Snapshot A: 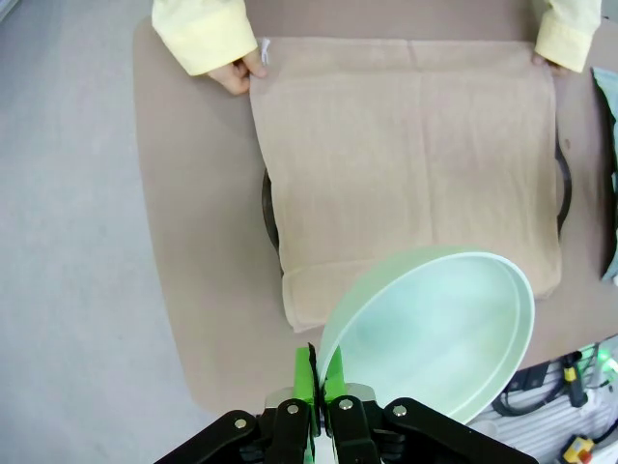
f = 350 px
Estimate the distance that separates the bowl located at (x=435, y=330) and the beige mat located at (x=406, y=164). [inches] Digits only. 11.5
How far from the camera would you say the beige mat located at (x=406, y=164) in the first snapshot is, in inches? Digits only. 17.0
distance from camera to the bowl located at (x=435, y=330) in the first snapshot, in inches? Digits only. 7.3
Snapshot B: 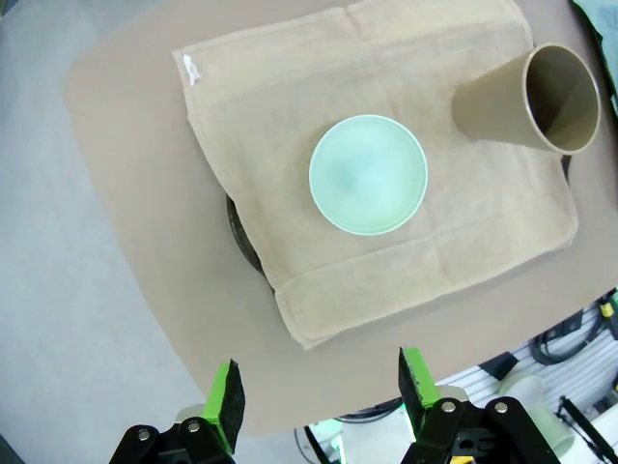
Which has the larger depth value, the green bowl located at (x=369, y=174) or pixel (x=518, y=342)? pixel (x=518, y=342)
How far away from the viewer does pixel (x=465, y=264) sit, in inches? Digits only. 16.8
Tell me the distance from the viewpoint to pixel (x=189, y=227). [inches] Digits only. 15.3
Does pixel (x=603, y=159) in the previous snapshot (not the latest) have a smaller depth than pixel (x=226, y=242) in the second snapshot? no
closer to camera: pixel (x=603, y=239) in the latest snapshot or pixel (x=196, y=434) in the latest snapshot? pixel (x=196, y=434) in the latest snapshot
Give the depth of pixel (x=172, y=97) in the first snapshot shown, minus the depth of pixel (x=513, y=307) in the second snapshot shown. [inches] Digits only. -2.6
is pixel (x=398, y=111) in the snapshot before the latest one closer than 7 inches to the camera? no
